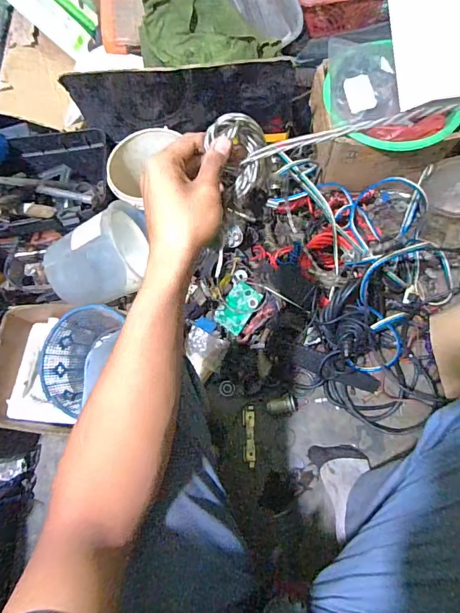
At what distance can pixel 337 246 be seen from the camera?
0.800 metres

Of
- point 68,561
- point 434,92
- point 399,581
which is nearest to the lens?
point 68,561

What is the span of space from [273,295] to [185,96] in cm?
42.4

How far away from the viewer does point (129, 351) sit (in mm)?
341

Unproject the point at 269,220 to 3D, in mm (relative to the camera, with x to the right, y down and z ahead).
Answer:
(91, -198, 903)

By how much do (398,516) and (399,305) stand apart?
491mm

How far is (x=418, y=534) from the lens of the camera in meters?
0.388

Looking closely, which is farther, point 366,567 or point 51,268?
point 51,268

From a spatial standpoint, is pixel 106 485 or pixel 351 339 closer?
pixel 106 485

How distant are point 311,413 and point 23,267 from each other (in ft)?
2.423

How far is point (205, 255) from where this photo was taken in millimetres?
801

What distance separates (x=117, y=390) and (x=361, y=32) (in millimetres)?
834

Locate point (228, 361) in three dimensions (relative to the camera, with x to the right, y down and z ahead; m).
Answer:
(-0.001, 0.116, 0.823)

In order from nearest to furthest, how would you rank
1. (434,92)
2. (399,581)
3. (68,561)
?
(68,561) < (399,581) < (434,92)

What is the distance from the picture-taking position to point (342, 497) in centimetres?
67.9

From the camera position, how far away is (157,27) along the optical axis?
28.98 inches

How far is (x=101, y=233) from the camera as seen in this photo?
0.683m

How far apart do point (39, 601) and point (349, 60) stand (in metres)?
0.945

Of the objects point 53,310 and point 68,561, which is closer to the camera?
point 68,561

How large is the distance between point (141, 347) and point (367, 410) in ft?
1.937

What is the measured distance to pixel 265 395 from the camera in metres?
0.811

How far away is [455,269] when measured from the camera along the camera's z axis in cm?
82.3

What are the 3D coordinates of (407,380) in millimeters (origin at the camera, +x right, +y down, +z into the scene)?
(366, 154, 798)
